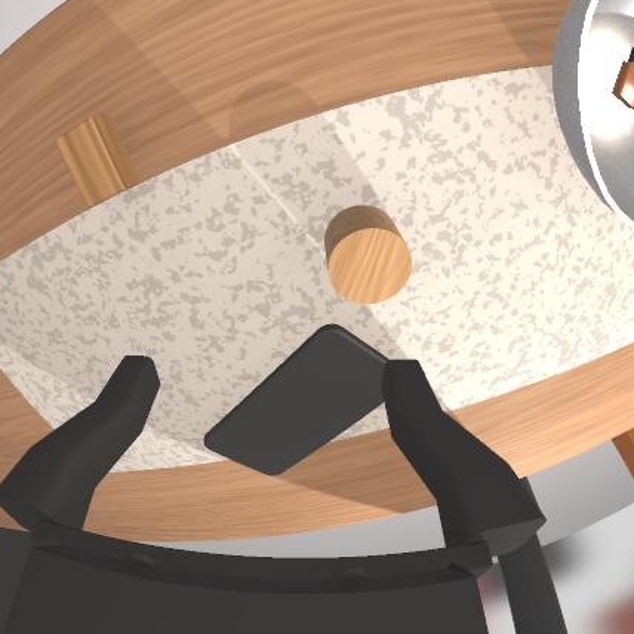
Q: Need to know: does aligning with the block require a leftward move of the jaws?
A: yes
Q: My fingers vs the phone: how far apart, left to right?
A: right: 0.8 centimeters
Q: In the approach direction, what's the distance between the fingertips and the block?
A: 8.6 centimeters
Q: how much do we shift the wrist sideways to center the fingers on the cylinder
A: right: 3.7 centimeters
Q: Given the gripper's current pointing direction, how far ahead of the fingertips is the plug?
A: 9.4 centimeters
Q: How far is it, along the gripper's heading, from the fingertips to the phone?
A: 9.9 centimeters
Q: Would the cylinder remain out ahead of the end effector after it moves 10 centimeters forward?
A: no
